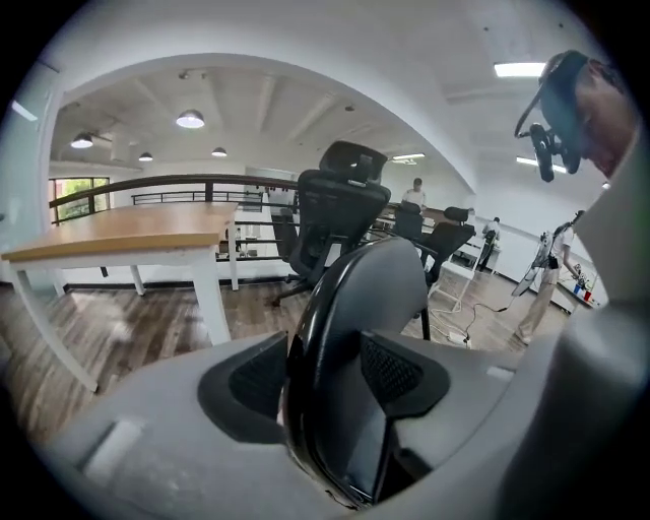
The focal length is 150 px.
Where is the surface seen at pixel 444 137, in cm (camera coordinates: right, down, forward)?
(221.1, -221.0, 193.4)

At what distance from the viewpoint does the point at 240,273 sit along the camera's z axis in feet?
4.489

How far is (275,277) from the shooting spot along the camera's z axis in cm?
149.7

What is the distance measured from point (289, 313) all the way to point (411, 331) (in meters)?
1.006

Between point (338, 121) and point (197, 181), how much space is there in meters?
4.675

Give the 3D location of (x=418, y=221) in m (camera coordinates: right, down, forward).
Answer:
(1.377, -0.517, 1.985)

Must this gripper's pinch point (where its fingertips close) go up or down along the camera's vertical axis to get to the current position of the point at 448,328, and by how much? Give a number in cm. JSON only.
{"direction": "down", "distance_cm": 61.3}

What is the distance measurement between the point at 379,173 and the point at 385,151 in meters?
5.830

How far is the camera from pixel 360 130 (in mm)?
3954

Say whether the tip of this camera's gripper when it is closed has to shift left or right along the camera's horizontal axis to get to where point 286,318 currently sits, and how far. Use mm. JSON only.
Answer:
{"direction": "left", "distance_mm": 285}

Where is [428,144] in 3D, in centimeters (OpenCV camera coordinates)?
(172.4, -187.3, 190.0)

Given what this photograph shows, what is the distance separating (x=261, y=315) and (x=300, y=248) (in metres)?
0.603

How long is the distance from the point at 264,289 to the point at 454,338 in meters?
1.748

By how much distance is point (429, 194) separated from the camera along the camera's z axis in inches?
180.79

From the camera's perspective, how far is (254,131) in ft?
14.194

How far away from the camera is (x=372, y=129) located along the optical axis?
147.37 inches

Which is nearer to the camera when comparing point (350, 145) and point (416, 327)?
point (350, 145)

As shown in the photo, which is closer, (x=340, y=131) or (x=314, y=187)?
(x=314, y=187)

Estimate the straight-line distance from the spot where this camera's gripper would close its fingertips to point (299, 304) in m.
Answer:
1.219

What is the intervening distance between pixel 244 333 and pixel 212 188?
117.6 cm

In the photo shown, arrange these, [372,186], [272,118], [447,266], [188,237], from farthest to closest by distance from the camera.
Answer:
1. [272,118]
2. [447,266]
3. [372,186]
4. [188,237]

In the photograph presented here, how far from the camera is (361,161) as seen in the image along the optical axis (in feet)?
1.986

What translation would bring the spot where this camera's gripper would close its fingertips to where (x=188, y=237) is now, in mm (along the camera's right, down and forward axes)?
(-272, -93, 129)

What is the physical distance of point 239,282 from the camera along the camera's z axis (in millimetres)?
1354

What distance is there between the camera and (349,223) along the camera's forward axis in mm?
878

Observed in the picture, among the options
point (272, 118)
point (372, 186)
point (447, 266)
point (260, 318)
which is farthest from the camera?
point (272, 118)

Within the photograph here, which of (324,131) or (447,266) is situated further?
(324,131)
